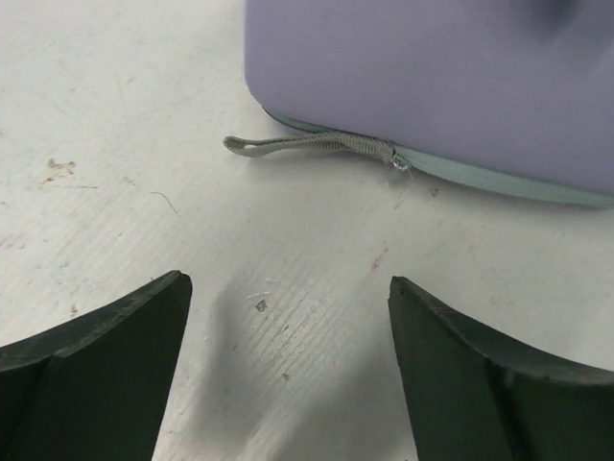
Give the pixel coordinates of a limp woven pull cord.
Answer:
[300,144]

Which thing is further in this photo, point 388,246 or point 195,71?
point 195,71

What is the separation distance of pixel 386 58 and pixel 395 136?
0.029 meters

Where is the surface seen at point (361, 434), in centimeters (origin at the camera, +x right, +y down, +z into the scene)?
(2.2, 8.1, 16.4)

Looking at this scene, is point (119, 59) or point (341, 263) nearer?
point (341, 263)

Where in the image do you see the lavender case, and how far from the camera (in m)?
(491, 86), 0.143 m

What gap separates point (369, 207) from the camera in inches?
7.60

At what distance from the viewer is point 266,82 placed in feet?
0.544

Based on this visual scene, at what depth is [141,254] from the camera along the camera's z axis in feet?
0.633

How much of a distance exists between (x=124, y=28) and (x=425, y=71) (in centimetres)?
18.1

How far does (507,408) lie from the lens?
0.204 ft

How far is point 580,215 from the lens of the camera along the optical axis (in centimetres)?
18.6

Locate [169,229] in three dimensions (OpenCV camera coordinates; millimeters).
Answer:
(-65, -1, 196)

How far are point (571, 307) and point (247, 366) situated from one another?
0.138 metres

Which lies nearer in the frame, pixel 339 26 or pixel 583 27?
pixel 583 27

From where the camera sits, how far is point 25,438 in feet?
0.205

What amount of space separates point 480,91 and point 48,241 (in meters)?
0.200

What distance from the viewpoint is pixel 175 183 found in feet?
0.666

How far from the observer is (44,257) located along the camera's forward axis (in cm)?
19.5
